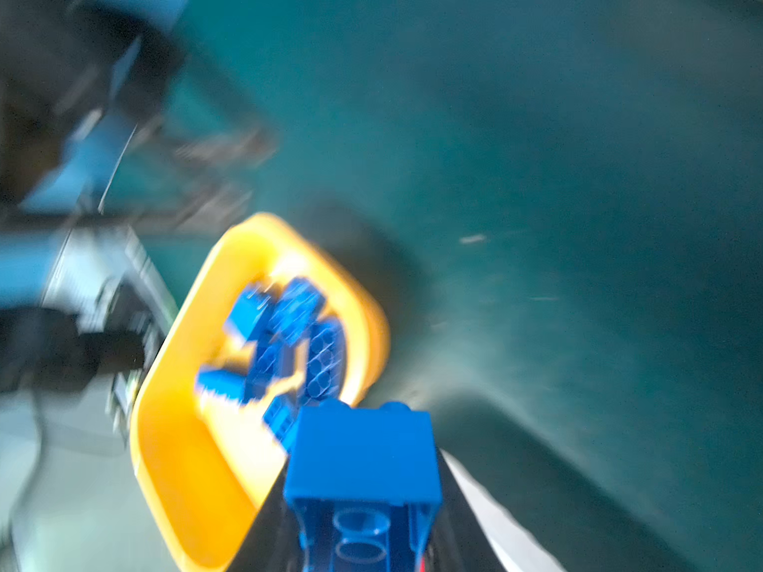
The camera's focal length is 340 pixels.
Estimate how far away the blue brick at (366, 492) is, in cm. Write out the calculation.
Actual size ≈ 3.2 cm
Edge pixels: (284, 489), (441, 495)
Apparent size = √((441 - 284)² + (495 - 489)²) = 157 px
Distance from the camera = focal length · actual size / apparent size = 340 · 3.2 / 157 = 6.9 cm
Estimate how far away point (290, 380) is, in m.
0.298
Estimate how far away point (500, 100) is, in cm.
24.0
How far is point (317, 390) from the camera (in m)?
0.262
